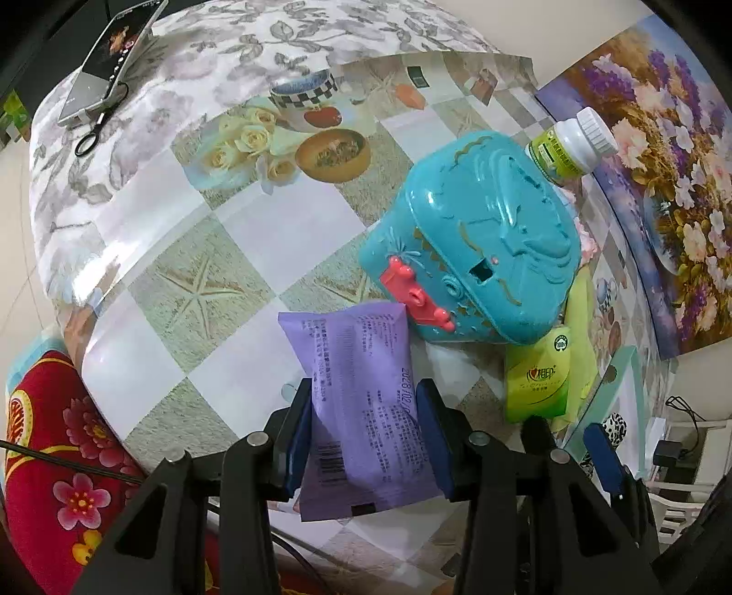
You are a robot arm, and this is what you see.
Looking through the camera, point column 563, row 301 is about 94 millimeters away.
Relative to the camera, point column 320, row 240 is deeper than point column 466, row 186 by 70 millimeters.
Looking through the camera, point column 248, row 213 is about 139 millimeters away.
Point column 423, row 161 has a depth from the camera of 87 millimeters.
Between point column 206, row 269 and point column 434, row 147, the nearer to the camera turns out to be point column 206, row 269.
